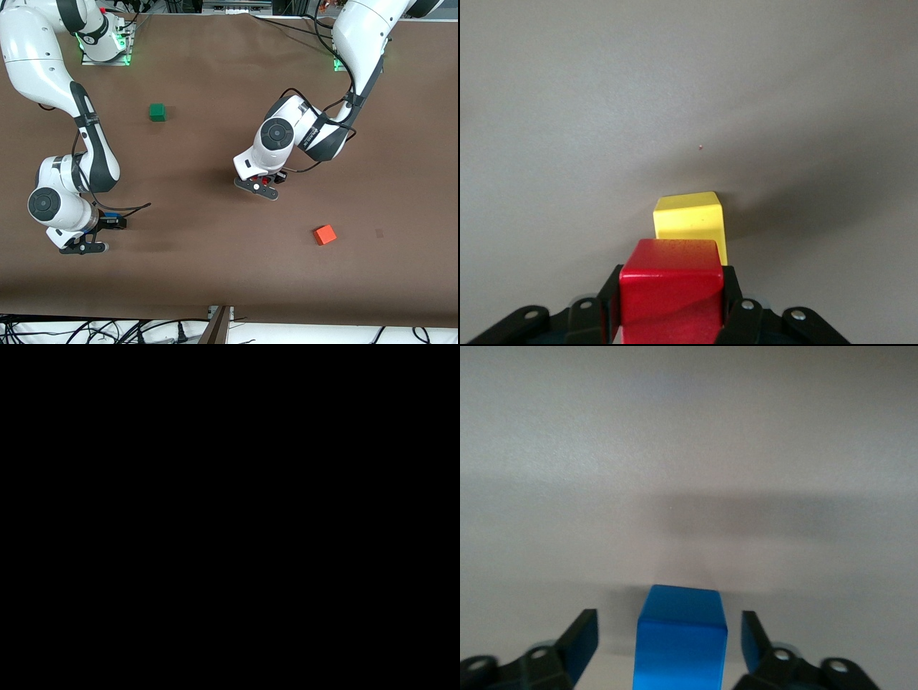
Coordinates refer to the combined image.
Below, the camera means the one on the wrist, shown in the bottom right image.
Relative to the jaws and in their own frame, the bright blue cube near [680, 639] is 0.01 metres right, 0.01 metres down and 0.01 metres back.
